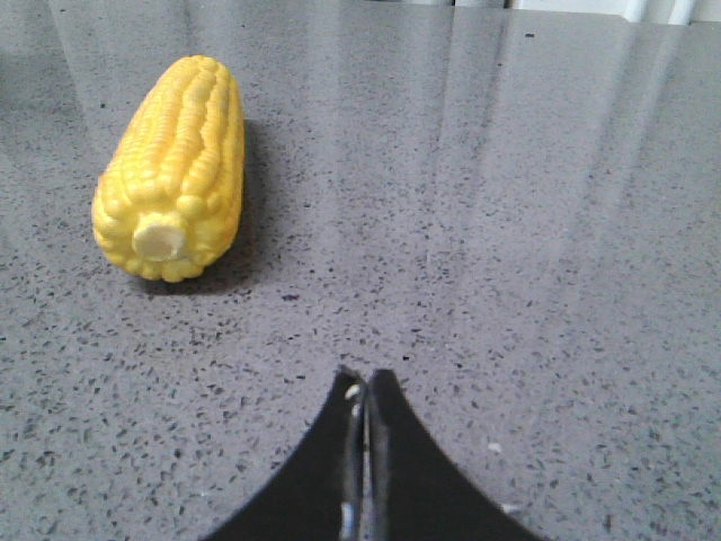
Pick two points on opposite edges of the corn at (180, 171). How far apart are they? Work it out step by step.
Actual size ≈ 5.2 cm
Opposite edges: (122, 139), (241, 204)
Apparent size = √((241 - 122)² + (204 - 139)²) = 136 px
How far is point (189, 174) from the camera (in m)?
0.187
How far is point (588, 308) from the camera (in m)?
0.211
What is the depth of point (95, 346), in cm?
18.3
